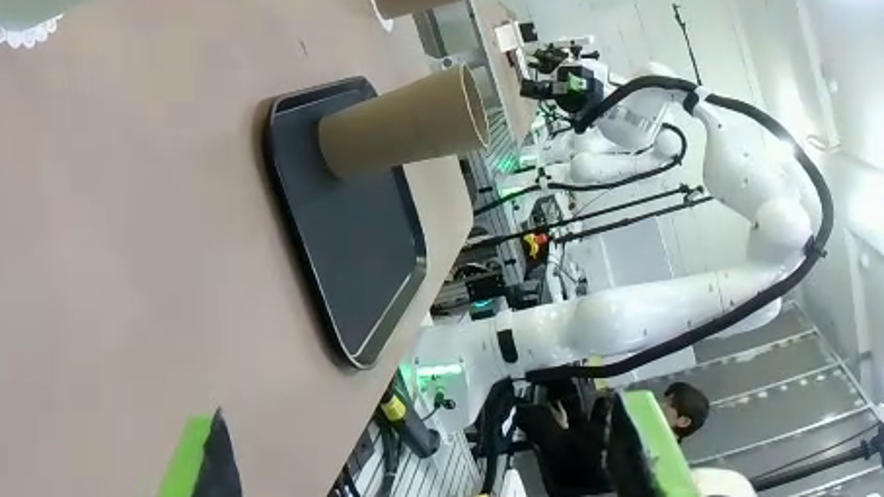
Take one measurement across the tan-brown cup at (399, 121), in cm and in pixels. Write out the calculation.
True span ≈ 6.9 cm
Edge pixels: (390, 92), (412, 161)
Span in the image = √((412 − 390)² + (161 − 92)²) = 72 px
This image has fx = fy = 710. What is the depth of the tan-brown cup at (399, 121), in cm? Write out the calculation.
Distance = focal length × true span / span in the image = 710 × 6.9 / 72 = 68.0 cm
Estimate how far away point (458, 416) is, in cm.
123.8
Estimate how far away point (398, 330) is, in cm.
81.2
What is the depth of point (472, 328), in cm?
122.0
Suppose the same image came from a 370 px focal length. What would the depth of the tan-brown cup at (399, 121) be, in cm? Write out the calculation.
Distance = focal length × true span / span in the image = 370 × 6.9 / 72 = 35.5 cm
